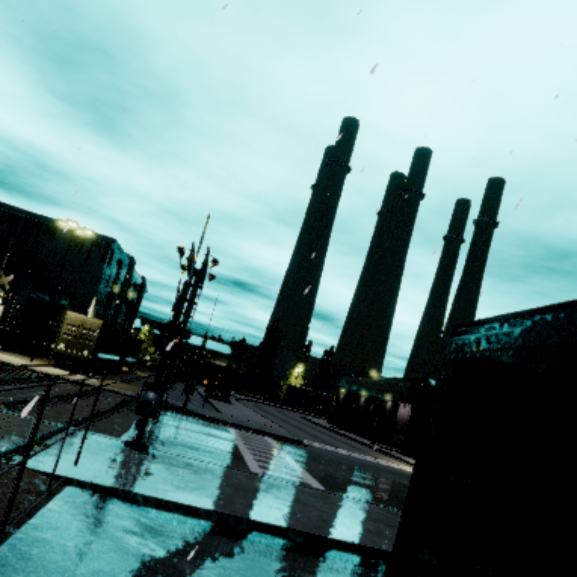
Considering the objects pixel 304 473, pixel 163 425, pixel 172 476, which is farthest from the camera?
pixel 163 425

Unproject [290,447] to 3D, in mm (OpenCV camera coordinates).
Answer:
(157, 9501, 27254)

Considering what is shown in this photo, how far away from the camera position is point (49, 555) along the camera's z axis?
589 cm

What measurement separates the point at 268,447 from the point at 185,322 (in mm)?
10801

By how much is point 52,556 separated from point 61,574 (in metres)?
0.50

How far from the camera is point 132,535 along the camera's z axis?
7532mm

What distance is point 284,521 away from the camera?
9982 mm

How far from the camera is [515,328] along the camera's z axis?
2818 mm

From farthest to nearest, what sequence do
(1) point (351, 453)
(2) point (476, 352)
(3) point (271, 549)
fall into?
1. (1) point (351, 453)
2. (3) point (271, 549)
3. (2) point (476, 352)

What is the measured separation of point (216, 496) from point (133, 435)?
7524mm

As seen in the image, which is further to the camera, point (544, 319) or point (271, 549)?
point (271, 549)

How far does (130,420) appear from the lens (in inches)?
800

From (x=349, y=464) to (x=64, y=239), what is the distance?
167ft

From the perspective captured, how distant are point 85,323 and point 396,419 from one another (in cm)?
3305

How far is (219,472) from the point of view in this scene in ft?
44.0

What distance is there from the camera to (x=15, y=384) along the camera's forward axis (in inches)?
821

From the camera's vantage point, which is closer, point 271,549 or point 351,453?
point 271,549

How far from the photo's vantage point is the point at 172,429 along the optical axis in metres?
21.3

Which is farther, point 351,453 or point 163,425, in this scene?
point 351,453

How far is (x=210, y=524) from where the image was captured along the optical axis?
9.86 meters

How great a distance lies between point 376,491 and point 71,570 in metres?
16.3

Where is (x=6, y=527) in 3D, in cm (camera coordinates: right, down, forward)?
(-378, 324, 613)

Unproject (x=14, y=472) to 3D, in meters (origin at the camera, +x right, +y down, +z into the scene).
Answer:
(-4.98, 3.39, 8.46)
